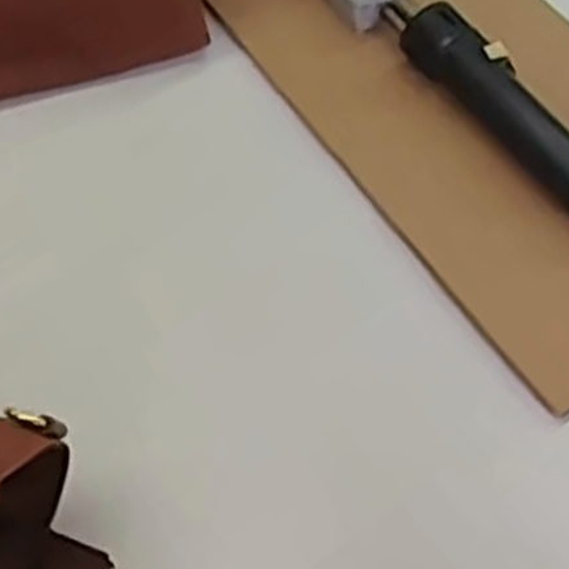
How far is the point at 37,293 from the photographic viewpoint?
53.4 centimetres

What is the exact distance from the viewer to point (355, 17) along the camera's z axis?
653 millimetres

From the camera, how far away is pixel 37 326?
1.729 ft

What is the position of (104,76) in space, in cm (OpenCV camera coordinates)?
(-11.6, -13.3, 65.3)

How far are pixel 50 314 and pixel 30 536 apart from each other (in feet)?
0.418

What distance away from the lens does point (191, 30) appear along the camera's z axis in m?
0.626

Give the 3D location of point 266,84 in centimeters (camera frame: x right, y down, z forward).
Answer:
(-1.2, -12.5, 64.5)

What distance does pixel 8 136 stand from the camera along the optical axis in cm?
60.9

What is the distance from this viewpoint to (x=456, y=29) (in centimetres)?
62.2

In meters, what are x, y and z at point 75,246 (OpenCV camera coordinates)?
(-0.112, -0.020, 0.547)

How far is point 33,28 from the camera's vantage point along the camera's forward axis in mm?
609

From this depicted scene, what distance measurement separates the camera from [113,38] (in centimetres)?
61.8

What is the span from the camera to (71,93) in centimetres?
64.6
